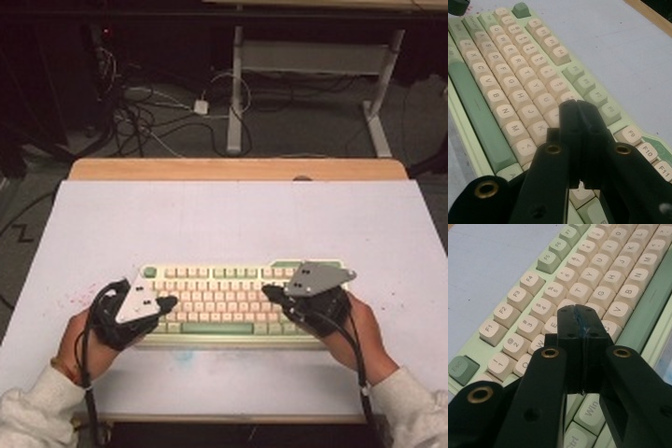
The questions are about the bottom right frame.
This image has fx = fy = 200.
- real distance the dark green space bar at column 651, row 303 to the green escape key at column 462, row 367: 0.15 m.
- object width the green escape key at column 462, row 367: 0.02 m.
- the dark green space bar at column 651, row 303 range from camera: 0.15 m.
